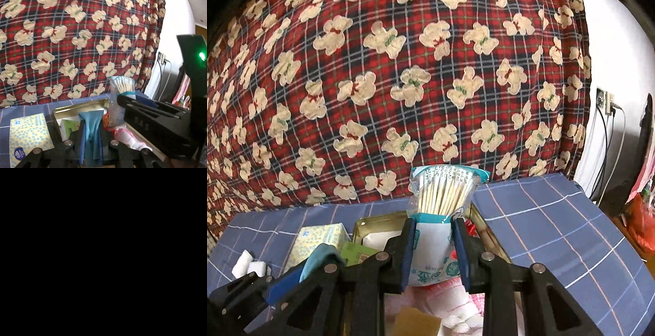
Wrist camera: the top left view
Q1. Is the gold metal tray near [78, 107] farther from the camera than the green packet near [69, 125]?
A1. yes

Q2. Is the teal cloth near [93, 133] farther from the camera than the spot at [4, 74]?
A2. no

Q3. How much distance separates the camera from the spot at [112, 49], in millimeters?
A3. Estimated at 414 mm.

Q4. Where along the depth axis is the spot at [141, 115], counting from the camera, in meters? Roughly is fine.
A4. Around 0.08 m.

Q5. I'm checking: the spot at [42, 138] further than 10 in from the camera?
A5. no

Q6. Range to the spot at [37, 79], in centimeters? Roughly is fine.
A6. The depth is 28 cm.

